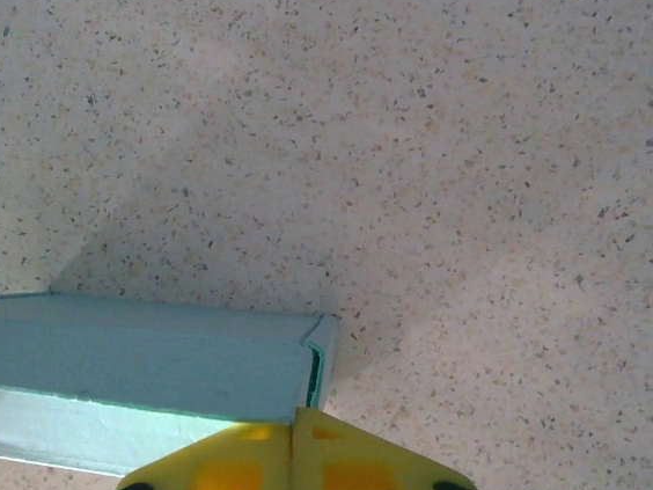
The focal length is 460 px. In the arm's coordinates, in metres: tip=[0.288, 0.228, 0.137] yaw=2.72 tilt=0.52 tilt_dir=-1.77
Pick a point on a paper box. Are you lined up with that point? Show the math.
Paper box: pixel (109, 372)
Where the gripper would land: (323, 350)
Error right in the picture ≈ -0.038 m
Error up in the picture ≈ 0.012 m, after correcting for the viewing angle (in raw pixels, the point is below the landing spot)
Picture right, in the arm's axes = (cos(yaw), sin(yaw)) = (cos(2.72), sin(2.72)) = (-0.912, 0.409)
Picture up, in the arm's axes = (-sin(yaw), cos(yaw)) = (-0.409, -0.912)
Move = error right × picture right + error up × picture up = -0.038 × (-0.912, 0.409) + 0.012 × (-0.409, -0.912) = (0.030, -0.026) m
Target = tip + move = (0.288, 0.228) + (0.030, -0.026) = (0.318, 0.202) m
Distance to move = √(0.030² + (-0.026)²) = 0.040 m
Lined up (within 0.02 m)? 0.040 ≥ 0.02, so no
